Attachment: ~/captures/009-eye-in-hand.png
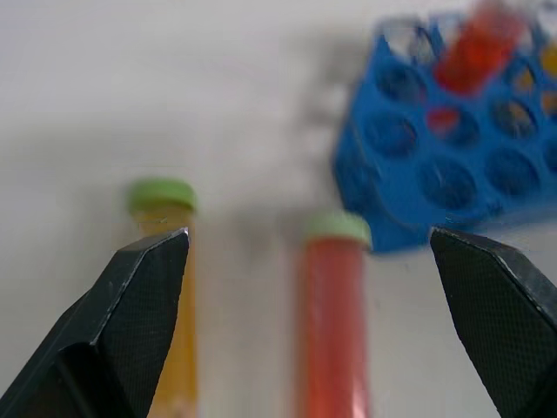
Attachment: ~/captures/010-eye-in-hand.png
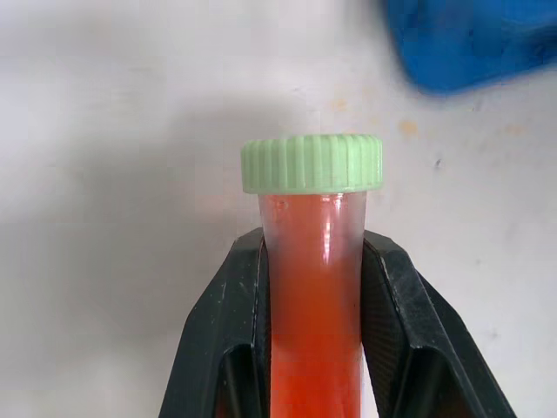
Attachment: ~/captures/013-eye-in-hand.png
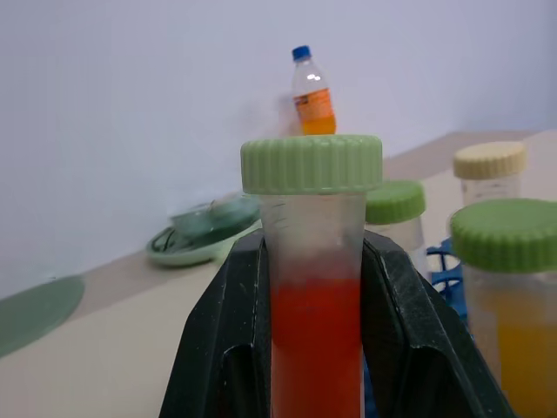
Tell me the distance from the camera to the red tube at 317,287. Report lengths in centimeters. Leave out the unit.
7.8
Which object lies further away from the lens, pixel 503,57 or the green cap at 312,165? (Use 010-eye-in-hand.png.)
pixel 503,57
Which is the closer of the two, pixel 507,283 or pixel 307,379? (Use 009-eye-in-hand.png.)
pixel 507,283
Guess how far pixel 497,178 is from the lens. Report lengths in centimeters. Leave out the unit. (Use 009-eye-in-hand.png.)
17.5
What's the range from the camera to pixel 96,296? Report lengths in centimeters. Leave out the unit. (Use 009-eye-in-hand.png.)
6.4
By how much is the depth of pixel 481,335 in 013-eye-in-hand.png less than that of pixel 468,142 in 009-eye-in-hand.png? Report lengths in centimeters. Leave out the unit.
5.8
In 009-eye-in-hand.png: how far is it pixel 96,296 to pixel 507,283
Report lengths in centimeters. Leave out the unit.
7.9
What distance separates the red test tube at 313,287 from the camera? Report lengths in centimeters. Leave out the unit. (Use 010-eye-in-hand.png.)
7.7
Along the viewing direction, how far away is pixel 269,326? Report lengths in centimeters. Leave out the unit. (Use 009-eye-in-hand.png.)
16.8
